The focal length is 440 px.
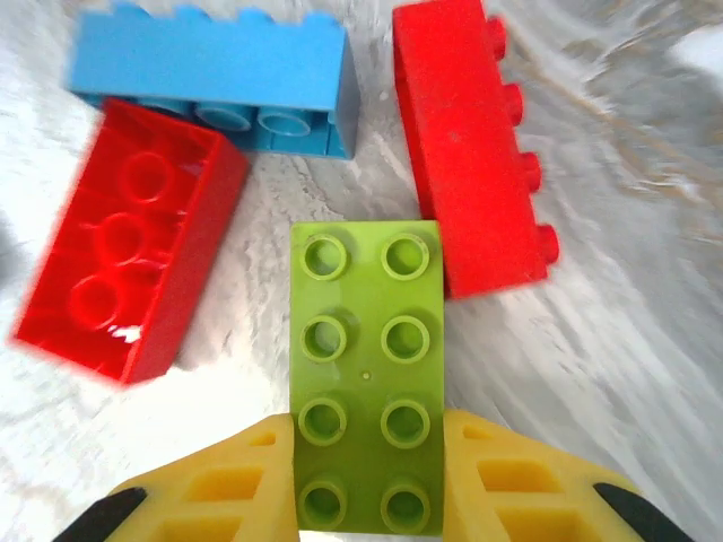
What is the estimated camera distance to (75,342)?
4.25 inches

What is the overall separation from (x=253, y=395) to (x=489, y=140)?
3.46 inches

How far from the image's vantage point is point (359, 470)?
0.289 feet

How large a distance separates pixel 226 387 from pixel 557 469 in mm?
86

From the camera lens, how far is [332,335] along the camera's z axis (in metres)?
0.090

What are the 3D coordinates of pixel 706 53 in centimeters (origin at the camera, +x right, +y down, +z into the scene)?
(9.2, -5.9, 11.7)

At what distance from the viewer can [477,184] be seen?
8.8 cm

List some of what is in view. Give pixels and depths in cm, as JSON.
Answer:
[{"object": "green lego", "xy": [364, 340], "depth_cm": 8.9}]

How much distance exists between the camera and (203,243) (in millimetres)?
114

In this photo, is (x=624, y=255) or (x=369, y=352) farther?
(x=624, y=255)

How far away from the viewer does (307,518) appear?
0.086 m

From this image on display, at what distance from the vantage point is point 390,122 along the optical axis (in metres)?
0.124

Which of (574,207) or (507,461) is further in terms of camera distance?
(574,207)

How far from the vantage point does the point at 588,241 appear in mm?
116

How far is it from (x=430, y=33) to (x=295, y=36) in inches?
1.14

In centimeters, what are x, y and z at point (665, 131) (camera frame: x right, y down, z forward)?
(8.1, -3.7, 11.7)

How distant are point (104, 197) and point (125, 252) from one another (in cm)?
1.5
